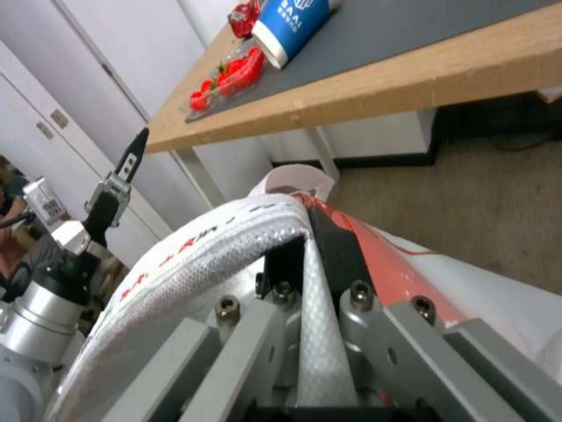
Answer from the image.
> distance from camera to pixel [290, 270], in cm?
11.4 cm
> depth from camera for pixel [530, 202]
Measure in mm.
848 mm
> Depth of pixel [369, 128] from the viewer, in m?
1.192 m
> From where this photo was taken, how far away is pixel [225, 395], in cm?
6.1 cm
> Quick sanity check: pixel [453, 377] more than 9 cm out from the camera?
no
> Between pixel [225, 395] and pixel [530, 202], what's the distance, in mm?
1095 mm
